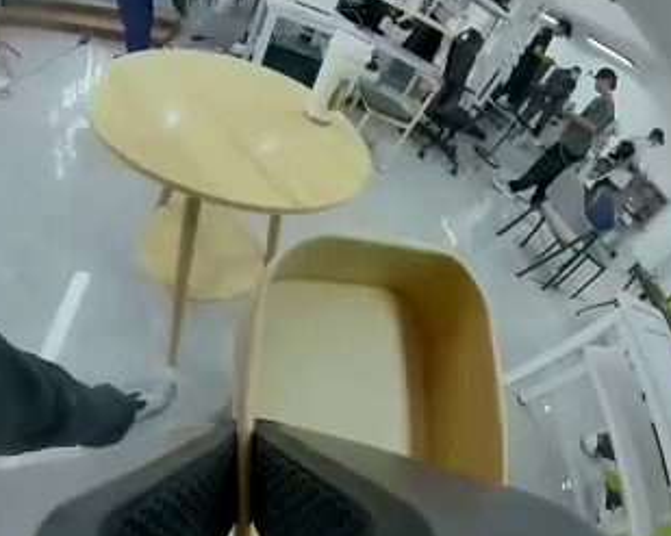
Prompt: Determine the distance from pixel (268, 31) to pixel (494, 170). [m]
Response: The 3D distance between pixel (268, 31) and pixel (494, 170) comes to 3.19 meters.

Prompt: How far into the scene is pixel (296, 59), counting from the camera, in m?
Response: The camera is separated from pixel (296, 59) by 1.90 meters.

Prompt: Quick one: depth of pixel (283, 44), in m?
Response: The camera's distance to pixel (283, 44) comes out to 1.86 meters.

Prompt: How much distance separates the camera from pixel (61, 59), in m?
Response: In this image, the depth of pixel (61, 59) is roughly 1.55 meters.

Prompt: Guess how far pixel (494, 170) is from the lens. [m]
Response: Seen from the camera, pixel (494, 170) lies at a depth of 3.85 meters.

